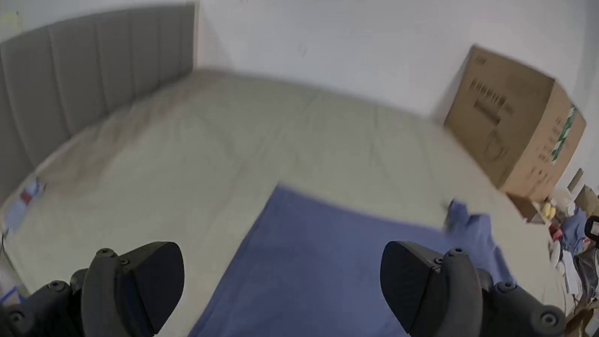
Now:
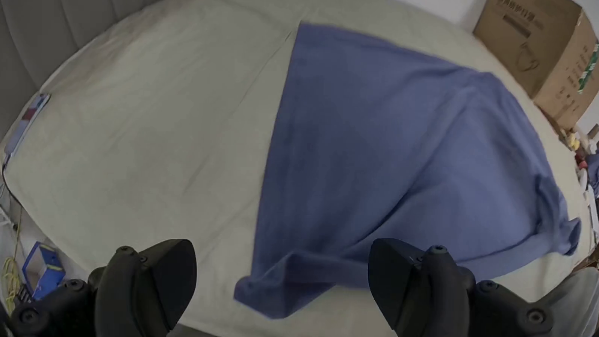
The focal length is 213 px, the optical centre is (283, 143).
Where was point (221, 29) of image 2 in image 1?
[191, 158]
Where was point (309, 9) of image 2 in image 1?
[275, 133]
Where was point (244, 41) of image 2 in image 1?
[207, 178]
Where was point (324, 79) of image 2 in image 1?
[266, 230]
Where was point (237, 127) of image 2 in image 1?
[189, 273]
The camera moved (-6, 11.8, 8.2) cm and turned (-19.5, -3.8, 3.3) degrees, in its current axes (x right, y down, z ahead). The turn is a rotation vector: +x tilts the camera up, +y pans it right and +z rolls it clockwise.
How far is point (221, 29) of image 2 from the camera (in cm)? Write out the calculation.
Same point in image 1: (191, 158)
Lens distortion: too large to triangulate
Depth ≈ 38.4 cm
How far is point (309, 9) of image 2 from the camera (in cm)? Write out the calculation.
Same point in image 1: (275, 133)
Lens distortion: too large to triangulate
Depth ≈ 48.1 cm
